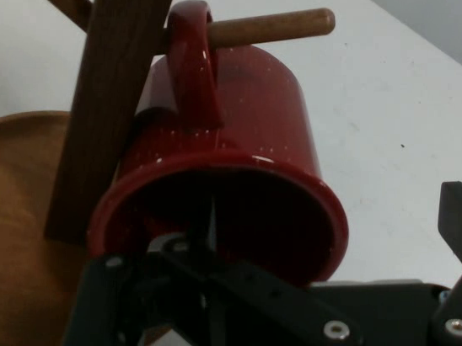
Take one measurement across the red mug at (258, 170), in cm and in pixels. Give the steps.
Actual span ≈ 8.6 cm
Edges: (134, 123), (338, 200)
Span in pixels = √((338 - 134)² + (200 - 123)²) = 218 px
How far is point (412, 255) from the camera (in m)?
0.355
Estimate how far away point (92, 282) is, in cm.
12.3
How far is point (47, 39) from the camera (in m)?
0.368
